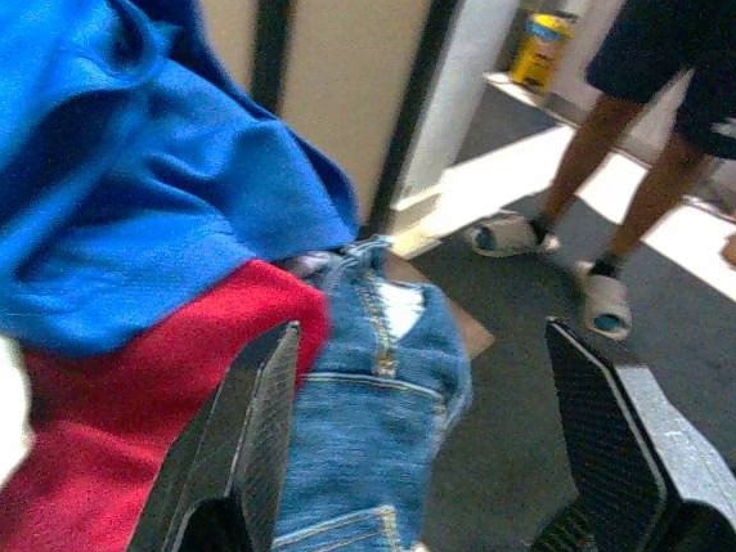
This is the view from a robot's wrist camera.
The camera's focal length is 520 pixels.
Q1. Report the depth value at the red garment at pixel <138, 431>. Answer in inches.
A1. 5.6 in, roughly.

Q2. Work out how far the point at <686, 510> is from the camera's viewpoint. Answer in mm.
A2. Around 64 mm.

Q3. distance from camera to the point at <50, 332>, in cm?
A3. Looks like 11.7 cm.

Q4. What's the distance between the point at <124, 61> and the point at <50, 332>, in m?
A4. Estimated: 0.080 m.

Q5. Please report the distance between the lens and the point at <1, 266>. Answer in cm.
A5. Depth: 11.2 cm.

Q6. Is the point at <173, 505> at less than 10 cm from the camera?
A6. Yep.

